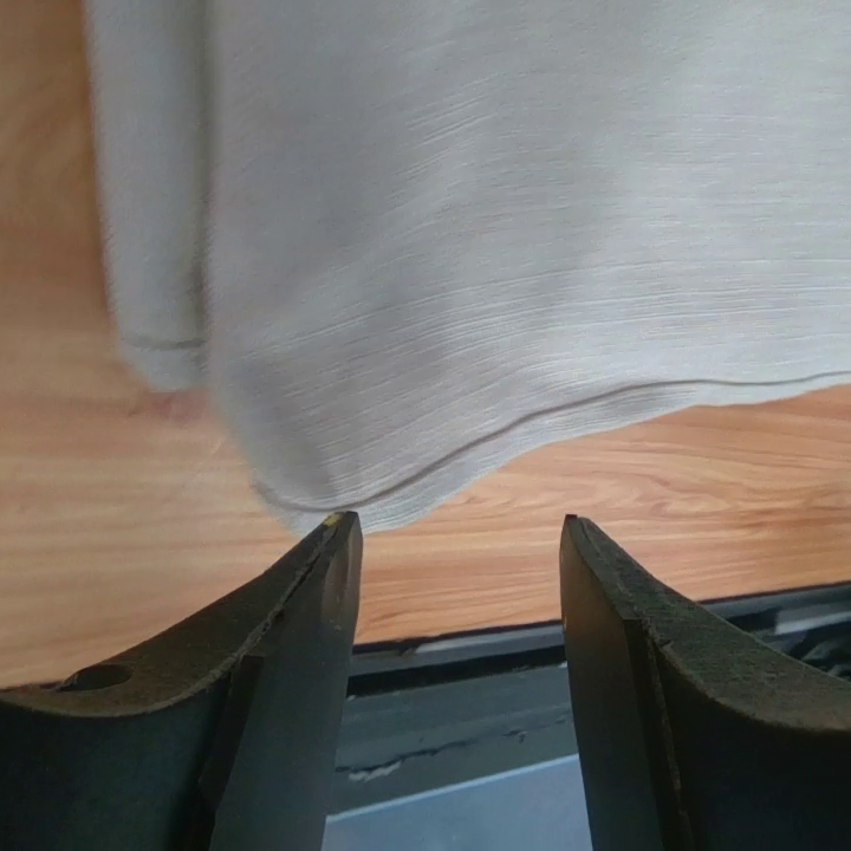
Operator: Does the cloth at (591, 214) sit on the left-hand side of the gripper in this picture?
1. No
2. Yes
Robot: 1.
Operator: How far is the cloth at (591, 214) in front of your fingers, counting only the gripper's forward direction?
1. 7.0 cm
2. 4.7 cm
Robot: 1.
